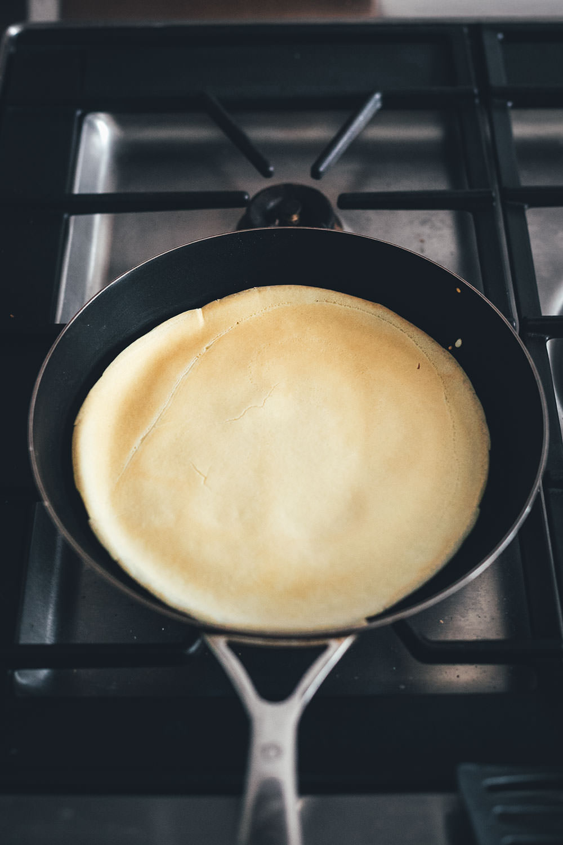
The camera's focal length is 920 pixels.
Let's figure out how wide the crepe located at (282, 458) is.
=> 0.237 m.
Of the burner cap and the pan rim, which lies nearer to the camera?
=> The pan rim.
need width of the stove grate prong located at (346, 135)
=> 0.012 m.
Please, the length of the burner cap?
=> 0.056 m.
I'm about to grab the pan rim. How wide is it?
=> 0.244 m.
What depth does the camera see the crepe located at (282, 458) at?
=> 0.529 m.
